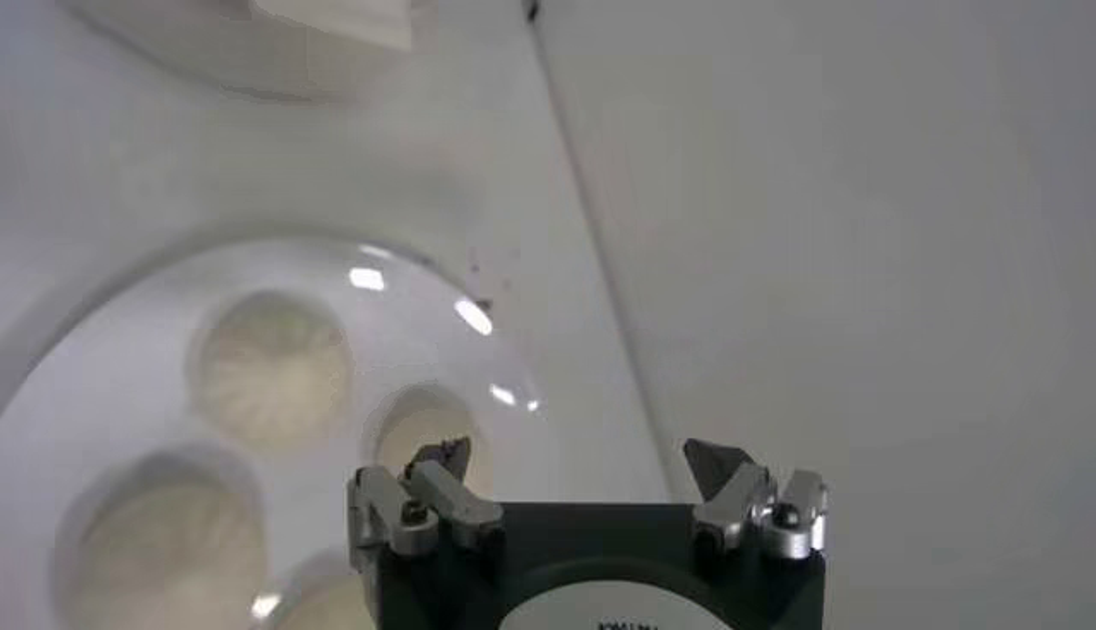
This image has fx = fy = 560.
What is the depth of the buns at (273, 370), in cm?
30.4
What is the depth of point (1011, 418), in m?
0.35
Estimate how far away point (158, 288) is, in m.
0.29
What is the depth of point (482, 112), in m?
0.50
